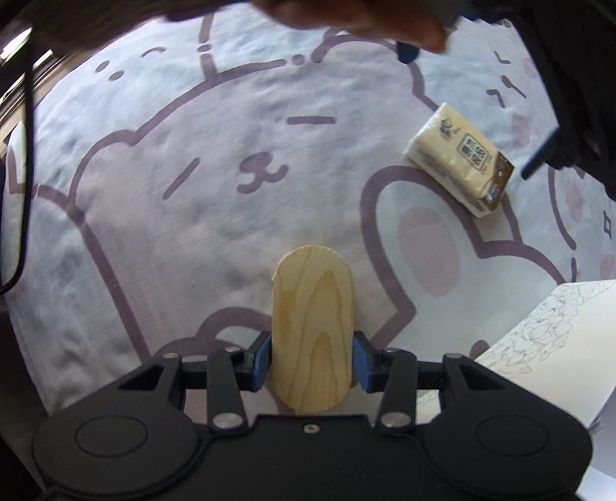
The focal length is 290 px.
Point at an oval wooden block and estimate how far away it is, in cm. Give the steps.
Pixel: (312, 331)
Endpoints: (271, 329), (353, 330)
Size in the image = √((353 − 271)² + (330 − 329)²) = 82 px
True size ≈ 3.8 cm
Distance from the camera = focal length × true size / size in the image = 290 × 3.8 / 82 = 13.4 cm
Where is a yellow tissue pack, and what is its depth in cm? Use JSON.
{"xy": [460, 158], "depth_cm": 16.2}
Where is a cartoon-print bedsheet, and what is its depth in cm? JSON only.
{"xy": [192, 192], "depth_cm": 17.5}
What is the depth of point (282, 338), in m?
0.13
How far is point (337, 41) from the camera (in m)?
0.20
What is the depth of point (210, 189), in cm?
17.5
